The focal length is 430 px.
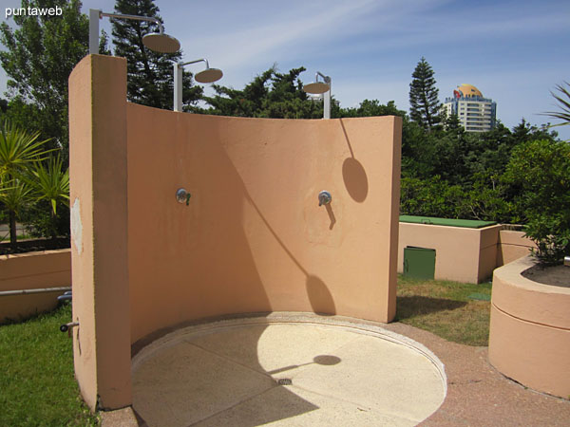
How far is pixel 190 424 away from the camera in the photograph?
3930 millimetres

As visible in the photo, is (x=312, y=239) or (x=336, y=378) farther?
(x=312, y=239)

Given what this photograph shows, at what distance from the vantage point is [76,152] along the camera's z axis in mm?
3795

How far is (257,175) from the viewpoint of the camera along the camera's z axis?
675cm

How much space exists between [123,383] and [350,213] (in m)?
4.04

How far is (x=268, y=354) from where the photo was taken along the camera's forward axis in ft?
18.2

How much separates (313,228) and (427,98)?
38904 millimetres

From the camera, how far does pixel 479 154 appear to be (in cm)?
1919

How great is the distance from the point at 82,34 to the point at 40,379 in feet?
45.9

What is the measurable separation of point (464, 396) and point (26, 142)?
22.2ft

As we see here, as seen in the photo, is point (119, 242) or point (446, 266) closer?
point (119, 242)

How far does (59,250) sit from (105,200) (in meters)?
3.75

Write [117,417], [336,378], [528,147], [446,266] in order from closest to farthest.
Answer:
[117,417] → [336,378] → [528,147] → [446,266]

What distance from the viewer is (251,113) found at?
30000 mm

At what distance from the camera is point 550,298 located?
4.12 m

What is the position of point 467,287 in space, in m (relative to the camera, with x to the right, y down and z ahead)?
(3.73, 1.50, 8.84)

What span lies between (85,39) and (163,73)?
10183mm

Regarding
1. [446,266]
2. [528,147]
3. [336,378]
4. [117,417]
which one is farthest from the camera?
[446,266]

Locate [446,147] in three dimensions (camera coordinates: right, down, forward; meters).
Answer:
(7.26, -2.98, 19.58)

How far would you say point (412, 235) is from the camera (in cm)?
991

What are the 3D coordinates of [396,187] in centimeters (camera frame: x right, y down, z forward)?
(161, -38, 626)

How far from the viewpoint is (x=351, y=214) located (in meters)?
6.54

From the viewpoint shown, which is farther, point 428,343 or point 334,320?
point 334,320
